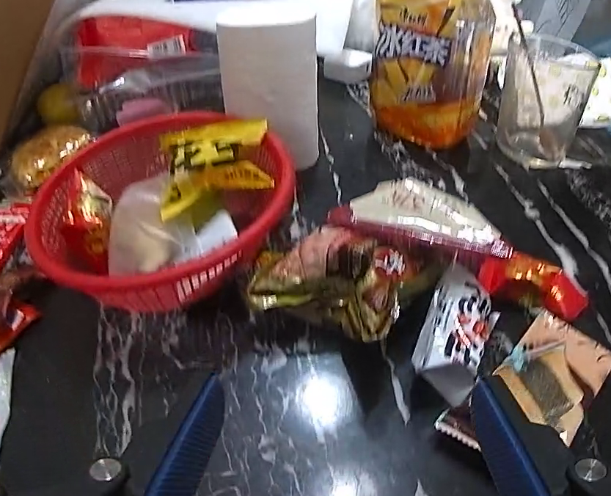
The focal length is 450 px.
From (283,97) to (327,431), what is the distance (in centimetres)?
23.4

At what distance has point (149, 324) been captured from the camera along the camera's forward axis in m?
0.264

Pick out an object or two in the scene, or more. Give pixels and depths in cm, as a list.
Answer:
- brown pack (554, 379): 19.9 cm
- spoon (543, 103): 33.3 cm
- green-gold pack (324, 287): 23.4 cm
- iced tea bottle (430, 53): 33.4 cm
- black-white pack (452, 331): 21.3 cm
- paper roll (268, 83): 31.5 cm

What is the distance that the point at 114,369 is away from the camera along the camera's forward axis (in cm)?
24.0

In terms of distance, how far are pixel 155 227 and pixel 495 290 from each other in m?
0.211

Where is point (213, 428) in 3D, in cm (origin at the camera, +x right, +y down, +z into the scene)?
(-2.4, 4.6, 10.8)

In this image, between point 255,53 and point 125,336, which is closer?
point 125,336

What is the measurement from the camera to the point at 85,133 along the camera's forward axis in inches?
15.92

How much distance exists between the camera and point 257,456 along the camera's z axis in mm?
204

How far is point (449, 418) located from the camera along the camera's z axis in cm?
19.6

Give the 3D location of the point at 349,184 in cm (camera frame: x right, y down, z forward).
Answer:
(3.5, -5.1, 35.8)

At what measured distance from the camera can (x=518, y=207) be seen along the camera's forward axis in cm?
33.5

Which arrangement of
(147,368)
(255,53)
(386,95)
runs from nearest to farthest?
(147,368) < (255,53) < (386,95)

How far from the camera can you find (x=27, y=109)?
42.8 cm

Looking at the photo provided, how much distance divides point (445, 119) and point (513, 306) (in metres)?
0.181

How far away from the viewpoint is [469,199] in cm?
34.2

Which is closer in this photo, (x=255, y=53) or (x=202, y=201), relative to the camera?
(x=202, y=201)

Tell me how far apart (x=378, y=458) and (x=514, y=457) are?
134 millimetres
